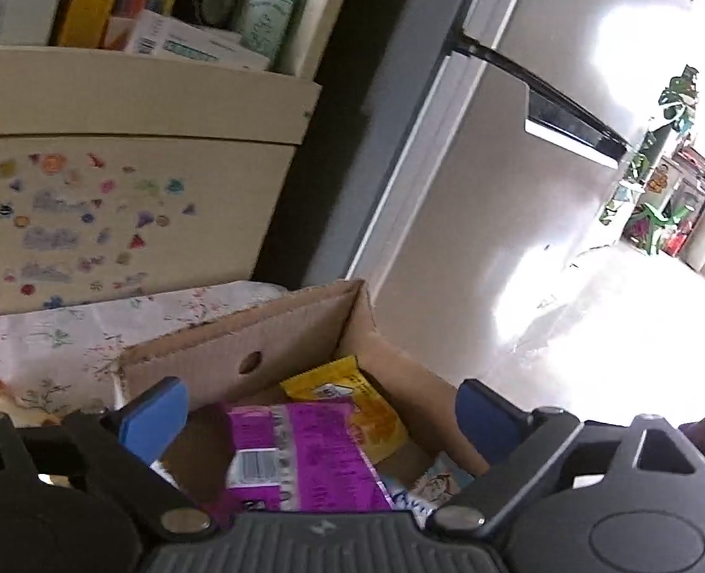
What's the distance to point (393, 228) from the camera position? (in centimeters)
41.8 cm
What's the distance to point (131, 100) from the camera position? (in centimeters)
27.1 cm
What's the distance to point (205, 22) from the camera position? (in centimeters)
34.1 cm
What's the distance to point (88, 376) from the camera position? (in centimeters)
29.0 cm
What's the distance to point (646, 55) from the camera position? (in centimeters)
53.6 cm
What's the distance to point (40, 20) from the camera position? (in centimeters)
20.0 cm
